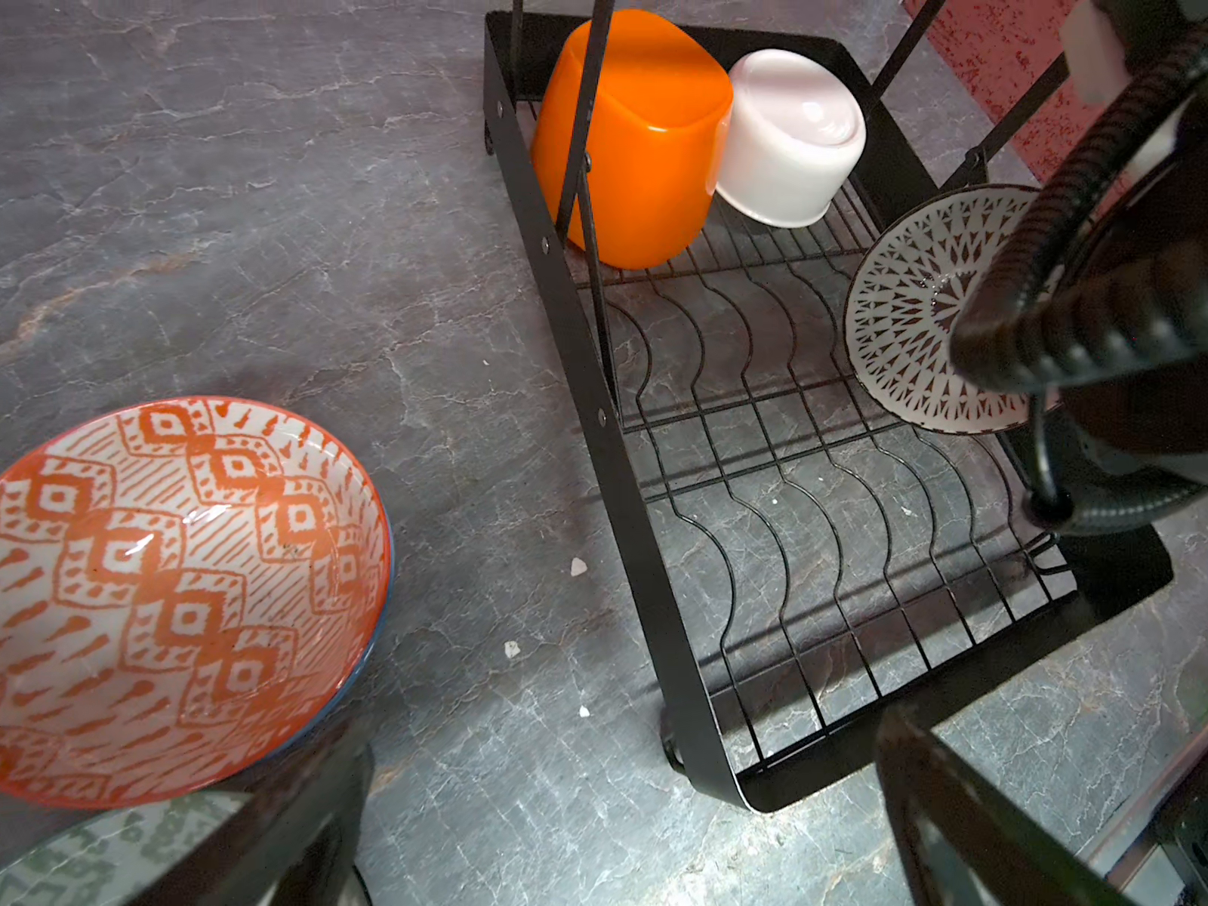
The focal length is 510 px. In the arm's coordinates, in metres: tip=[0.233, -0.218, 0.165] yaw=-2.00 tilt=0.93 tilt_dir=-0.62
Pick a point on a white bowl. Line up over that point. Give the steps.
White bowl: pixel (798, 127)
Where the gripper would land: (534, 725)
Gap right in the picture ≈ 0.136 m
Gap up in the picture ≈ 0.314 m
Picture right, in the arm's axes = (cos(yaw), sin(yaw)) = (cos(-2.00), sin(-2.00)) = (-0.416, -0.909)
Picture up, in the arm's axes = (-sin(yaw), cos(yaw)) = (0.909, -0.416)
Move = gap right × picture right + gap up × picture up = 0.136 × (-0.416, -0.909) + 0.314 × (0.909, -0.416) = (0.229, -0.254) m
Goal = tip + move = (0.233, -0.218) + (0.229, -0.254) = (0.462, -0.472) m
Distance to move = √(0.229² + (-0.254)²) = 0.342 m
Lined up already (within 0.02 m)? 0.342 ≥ 0.02, so no
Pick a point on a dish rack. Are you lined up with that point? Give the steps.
Dish rack: pixel (848, 580)
Where the gripper would land: (534, 725)
Gap right in the picture ≈ 0.178 m
Gap up in the picture ≈ 0.068 m
Picture right, in the arm's axes = (cos(yaw), sin(yaw)) = (cos(-2.00), sin(-2.00)) = (-0.416, -0.909)
Picture up, in the arm's axes = (-sin(yaw), cos(yaw)) = (0.909, -0.416)
Move = gap right × picture right + gap up × picture up = 0.178 × (-0.416, -0.909) + 0.068 × (0.909, -0.416) = (-0.012, -0.190) m
Goal = tip + move = (0.233, -0.218) + (-0.012, -0.190) = (0.221, -0.408) m
Distance to move = √((-0.012)² + (-0.190)²) = 0.190 m
Lined up (within 0.02 m)? 0.190 ≥ 0.02, so no
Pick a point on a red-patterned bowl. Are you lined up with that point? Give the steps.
Red-patterned bowl: pixel (154, 596)
Where the gripper would land: (534, 725)
Gap right in the picture ≈ -0.146 m
Gap up in the picture ≈ 0.043 m
Picture right, in the arm's axes = (cos(yaw), sin(yaw)) = (cos(-2.00), sin(-2.00)) = (-0.416, -0.909)
Picture up, in the arm's axes = (-sin(yaw), cos(yaw)) = (0.909, -0.416)
Move = gap right × picture right + gap up × picture up = -0.146 × (-0.416, -0.909) + 0.043 × (0.909, -0.416) = (0.100, 0.115) m
Goal = tip + move = (0.233, -0.218) + (0.100, 0.115) = (0.333, -0.103) m
Distance to move = √(0.100² + 0.115²) = 0.152 m
Lined up (within 0.02 m)? 0.152 ≥ 0.02, so no
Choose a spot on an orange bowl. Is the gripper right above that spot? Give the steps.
Orange bowl: pixel (662, 102)
Where the gripper would land: (534, 725)
Gap right in the picture ≈ 0.036 m
Gap up in the picture ≈ 0.263 m
Picture right, in the arm's axes = (cos(yaw), sin(yaw)) = (cos(-2.00), sin(-2.00)) = (-0.416, -0.909)
Picture up, in the arm's axes = (-sin(yaw), cos(yaw)) = (0.909, -0.416)
Move = gap right × picture right + gap up × picture up = 0.036 × (-0.416, -0.909) + 0.263 × (0.909, -0.416) = (0.224, -0.142) m
Goal = tip + move = (0.233, -0.218) + (0.224, -0.142) = (0.457, -0.360) m
Distance to move = √(0.224² + (-0.142)²) = 0.265 m
Lined up (within 0.02 m)? 0.265 ≥ 0.02, so no
